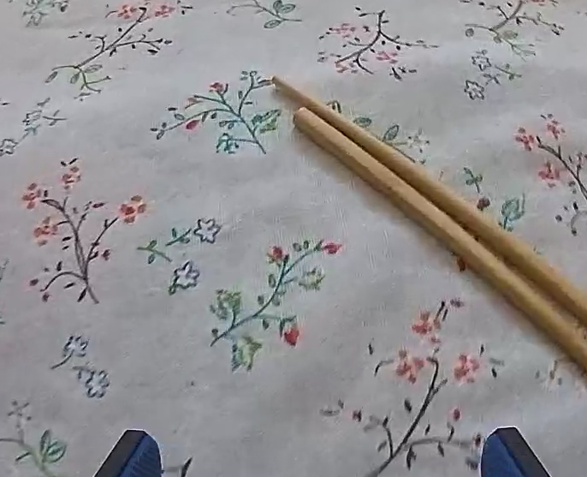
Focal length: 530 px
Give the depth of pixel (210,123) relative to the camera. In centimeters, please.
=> 20.6cm
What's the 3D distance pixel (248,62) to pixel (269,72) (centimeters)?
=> 1.1cm
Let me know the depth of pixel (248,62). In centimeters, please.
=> 22.3cm
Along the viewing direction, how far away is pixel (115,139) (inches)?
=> 8.0in
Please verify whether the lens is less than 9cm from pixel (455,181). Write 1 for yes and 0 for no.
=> 0
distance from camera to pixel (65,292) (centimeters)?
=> 17.6cm
